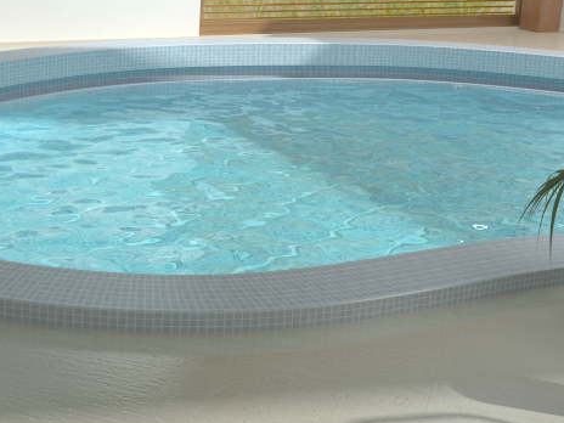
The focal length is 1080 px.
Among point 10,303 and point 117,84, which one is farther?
point 117,84

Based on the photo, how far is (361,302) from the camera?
3.94 m

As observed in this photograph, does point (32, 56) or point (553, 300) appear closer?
point (553, 300)

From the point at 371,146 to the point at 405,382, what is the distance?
423 centimetres

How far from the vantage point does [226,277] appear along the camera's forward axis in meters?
4.04

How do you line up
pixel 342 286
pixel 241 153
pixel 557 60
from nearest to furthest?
pixel 342 286
pixel 241 153
pixel 557 60

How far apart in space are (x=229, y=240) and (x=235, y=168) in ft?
4.58

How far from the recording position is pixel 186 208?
19.5 ft

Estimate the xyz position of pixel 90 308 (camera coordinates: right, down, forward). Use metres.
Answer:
(-0.65, 0.33, 3.67)

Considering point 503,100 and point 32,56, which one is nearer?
point 32,56

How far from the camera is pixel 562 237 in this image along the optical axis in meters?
4.82

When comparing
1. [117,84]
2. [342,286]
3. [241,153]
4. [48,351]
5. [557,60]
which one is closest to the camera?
[48,351]

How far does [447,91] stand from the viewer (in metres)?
9.81

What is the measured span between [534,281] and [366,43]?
5980 millimetres

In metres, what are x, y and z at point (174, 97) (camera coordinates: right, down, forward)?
(-0.88, -0.93, 8.81)

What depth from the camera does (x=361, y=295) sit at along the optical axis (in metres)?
3.98

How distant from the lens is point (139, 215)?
18.9 ft

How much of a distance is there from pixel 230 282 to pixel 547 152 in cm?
436

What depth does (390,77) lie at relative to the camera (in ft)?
33.8

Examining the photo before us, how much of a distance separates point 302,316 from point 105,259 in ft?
5.05

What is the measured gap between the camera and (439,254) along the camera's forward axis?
14.7 ft

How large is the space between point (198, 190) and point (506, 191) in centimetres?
188

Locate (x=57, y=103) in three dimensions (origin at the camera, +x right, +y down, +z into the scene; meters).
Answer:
(-1.75, -0.84, 8.31)
